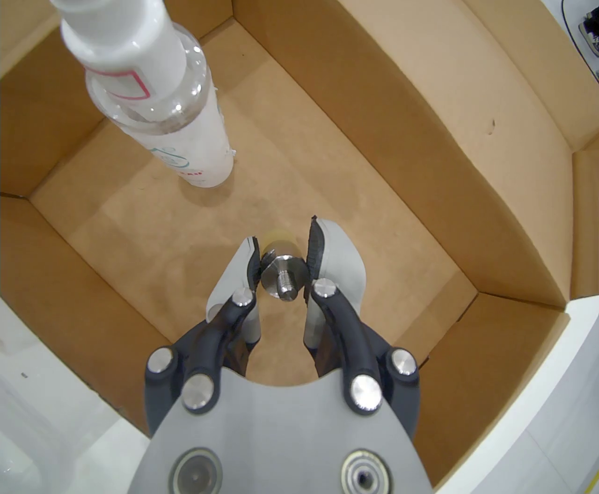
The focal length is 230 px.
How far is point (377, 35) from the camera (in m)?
0.110
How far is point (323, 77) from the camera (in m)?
0.148
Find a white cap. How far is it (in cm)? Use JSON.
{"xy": [128, 47], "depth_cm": 5.0}
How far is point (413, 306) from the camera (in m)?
0.183
